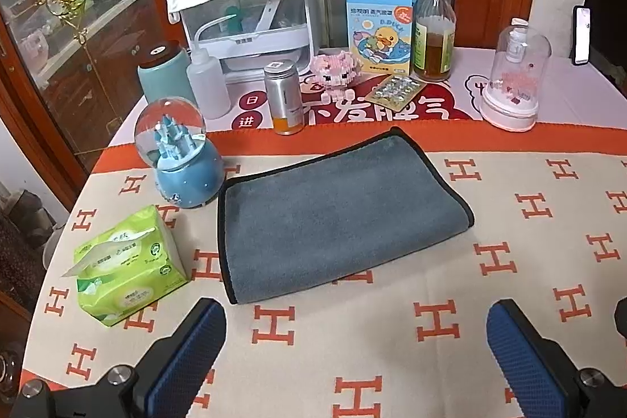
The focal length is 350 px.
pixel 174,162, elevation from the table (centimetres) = 7.5
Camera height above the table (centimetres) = 34.8
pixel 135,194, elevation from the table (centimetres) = 0.0
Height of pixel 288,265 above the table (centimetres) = 2.0
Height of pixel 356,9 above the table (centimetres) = 13.4
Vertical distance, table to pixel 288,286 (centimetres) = 1.6
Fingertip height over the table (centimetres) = 22.5
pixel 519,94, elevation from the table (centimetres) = 6.2
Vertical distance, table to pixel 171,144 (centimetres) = 9.5
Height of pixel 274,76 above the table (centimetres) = 10.3
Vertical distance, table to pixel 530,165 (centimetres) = 0.0
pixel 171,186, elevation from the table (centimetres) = 5.0
